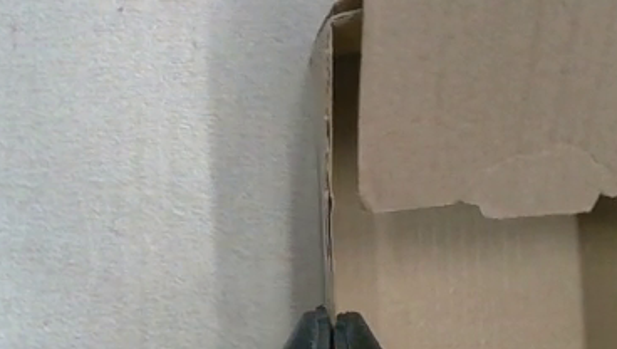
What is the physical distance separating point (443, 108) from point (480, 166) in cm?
1.5

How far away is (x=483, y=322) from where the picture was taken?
0.191 m

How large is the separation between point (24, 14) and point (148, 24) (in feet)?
0.096

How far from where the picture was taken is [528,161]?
0.491 feet

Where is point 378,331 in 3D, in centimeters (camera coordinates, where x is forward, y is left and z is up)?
(18.8, -1.8, -4.1)

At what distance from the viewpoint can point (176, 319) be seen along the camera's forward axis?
0.184 m

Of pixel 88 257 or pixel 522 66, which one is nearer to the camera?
pixel 522 66

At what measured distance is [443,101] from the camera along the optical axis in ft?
0.468

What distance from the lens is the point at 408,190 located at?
149 millimetres

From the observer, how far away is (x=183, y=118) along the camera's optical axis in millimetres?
184

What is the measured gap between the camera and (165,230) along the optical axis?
7.21 inches

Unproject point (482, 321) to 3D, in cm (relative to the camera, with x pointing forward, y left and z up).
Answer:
(19.1, -4.6, -3.9)

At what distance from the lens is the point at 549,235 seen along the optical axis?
0.193 metres

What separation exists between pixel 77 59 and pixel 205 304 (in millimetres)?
68

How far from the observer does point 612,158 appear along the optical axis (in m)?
0.151

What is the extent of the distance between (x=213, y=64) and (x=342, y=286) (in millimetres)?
65

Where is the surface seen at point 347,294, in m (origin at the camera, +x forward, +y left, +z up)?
(0.187, -0.010, -0.031)

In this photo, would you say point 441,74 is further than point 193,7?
No

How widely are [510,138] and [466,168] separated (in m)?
0.011
